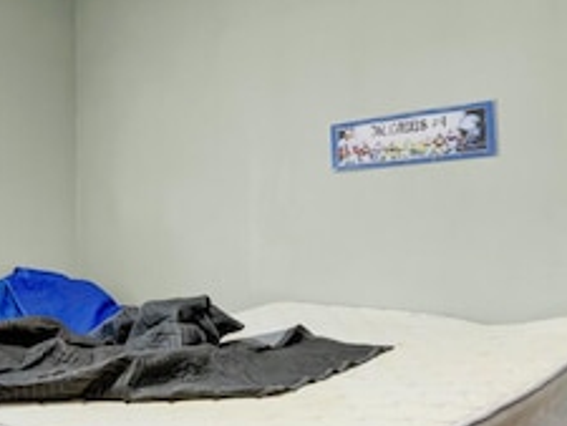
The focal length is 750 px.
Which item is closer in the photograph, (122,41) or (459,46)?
(459,46)

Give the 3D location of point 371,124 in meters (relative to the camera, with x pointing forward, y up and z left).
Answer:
(3.19, 0.35, -0.34)

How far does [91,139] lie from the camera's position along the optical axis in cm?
416

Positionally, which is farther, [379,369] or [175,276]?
[175,276]

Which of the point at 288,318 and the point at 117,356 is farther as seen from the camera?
the point at 288,318

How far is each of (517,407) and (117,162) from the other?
282cm

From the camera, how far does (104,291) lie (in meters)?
3.78

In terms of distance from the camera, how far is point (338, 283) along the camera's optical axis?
3260 mm

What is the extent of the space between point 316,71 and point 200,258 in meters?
1.06

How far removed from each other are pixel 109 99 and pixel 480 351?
8.49ft

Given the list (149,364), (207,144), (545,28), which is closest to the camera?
(149,364)

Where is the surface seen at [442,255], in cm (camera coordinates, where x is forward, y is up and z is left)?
(302, -18, -60)

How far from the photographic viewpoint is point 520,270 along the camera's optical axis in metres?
2.86

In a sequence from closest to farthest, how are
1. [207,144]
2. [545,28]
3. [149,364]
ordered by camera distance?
[149,364] → [545,28] → [207,144]

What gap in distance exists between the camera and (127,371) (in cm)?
176

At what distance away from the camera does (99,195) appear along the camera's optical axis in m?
4.12

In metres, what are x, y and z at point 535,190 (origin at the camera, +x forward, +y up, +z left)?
(2.84, 0.07, -0.88)

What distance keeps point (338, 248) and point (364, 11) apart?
986 millimetres

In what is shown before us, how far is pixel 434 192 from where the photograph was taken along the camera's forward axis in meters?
3.04

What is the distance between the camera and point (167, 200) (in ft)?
12.6

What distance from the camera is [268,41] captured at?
3.51 m

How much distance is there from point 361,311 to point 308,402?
1.31 metres

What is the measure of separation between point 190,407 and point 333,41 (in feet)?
6.75
